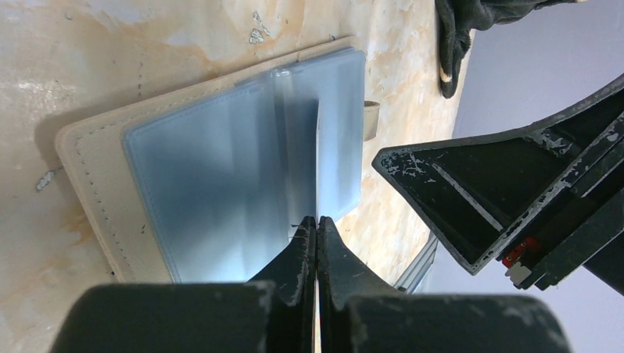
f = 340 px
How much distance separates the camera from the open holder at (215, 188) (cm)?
12.9
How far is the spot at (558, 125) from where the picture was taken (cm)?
13.2
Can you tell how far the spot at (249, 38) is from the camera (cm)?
13.0
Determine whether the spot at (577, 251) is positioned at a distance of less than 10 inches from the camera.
Yes.
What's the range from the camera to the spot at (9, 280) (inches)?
3.3
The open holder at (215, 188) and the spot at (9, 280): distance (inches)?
2.5
